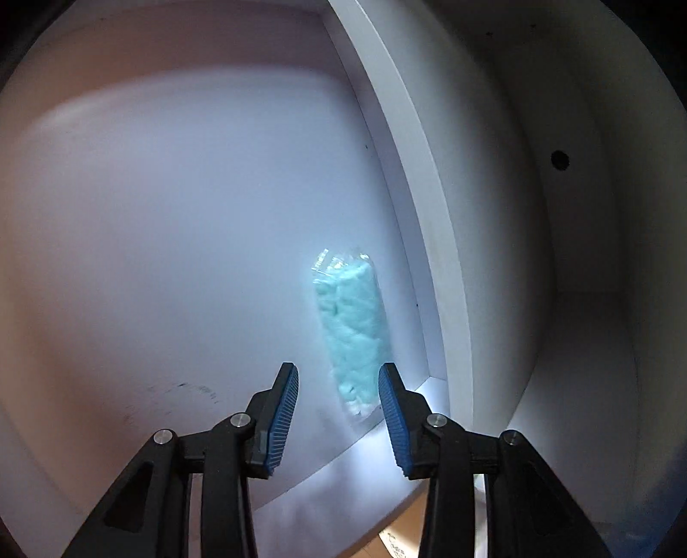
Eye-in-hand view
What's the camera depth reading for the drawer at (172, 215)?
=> 119 mm
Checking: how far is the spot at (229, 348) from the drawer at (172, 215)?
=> 85 mm
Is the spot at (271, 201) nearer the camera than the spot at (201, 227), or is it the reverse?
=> the spot at (201, 227)
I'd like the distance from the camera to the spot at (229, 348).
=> 150 mm
